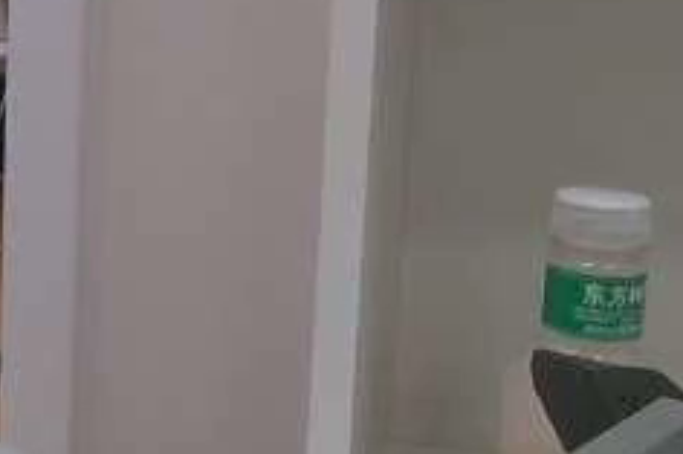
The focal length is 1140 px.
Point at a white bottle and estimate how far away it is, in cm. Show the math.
Pixel: (594, 296)
Opposite edges: (542, 321), (637, 346)
Span in the image = sqrt((637 - 542)**2 + (346 - 321)**2) = 98 px
Actual span ~ 3.8 cm
Depth = focal length * actual span / span in the image = 1140 * 3.8 / 98 = 44.2 cm
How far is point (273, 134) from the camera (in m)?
0.725
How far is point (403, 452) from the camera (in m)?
0.693
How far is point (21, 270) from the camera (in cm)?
76.7
